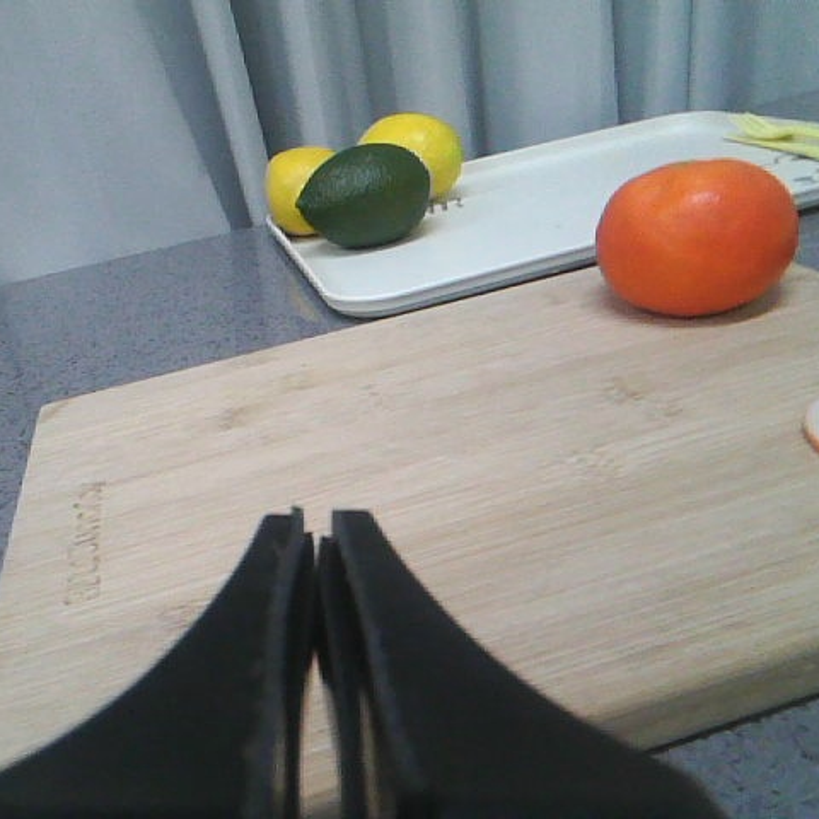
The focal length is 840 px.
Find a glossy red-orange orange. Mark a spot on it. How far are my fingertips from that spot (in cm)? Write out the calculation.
Where the fingertips would meet: pixel (311, 614), depth ≈ 11.6 cm
Glossy red-orange orange: pixel (695, 238), depth ≈ 30.7 cm
Forward = object depth − fingertip depth = 30.7 − 11.6 = 19.1 cm
Right of the fingertips ≈ 13.8 cm
Down from the fingertips ≈ -8.3 cm
Straight-line distance = √(forward² + right² + down²) = √(19.1² + 13.8² + (-8.3)²) = 25.0 cm
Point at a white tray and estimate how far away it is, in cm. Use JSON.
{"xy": [516, 222], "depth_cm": 54.0}
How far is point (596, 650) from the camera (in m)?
0.185
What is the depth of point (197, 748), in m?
0.060
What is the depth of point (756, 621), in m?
0.184
